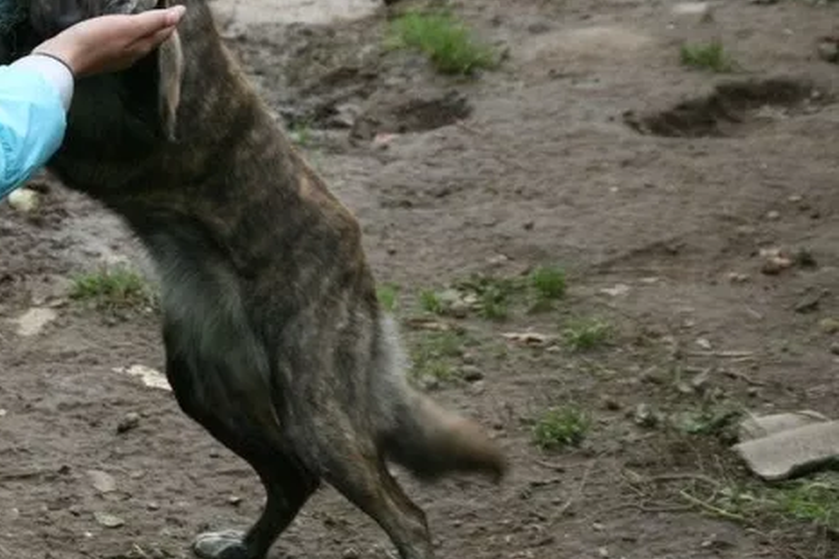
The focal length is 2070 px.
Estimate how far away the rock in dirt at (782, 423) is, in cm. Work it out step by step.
Edges: (737, 438), (825, 416)
Actual size ≈ 25.5 cm
Size in the image = √((825 - 737)² + (438 - 416)²) = 91 px
Distance from the camera = focal length · actual size / size in the image = 2070 · 25.5 / 91 = 580.1 cm
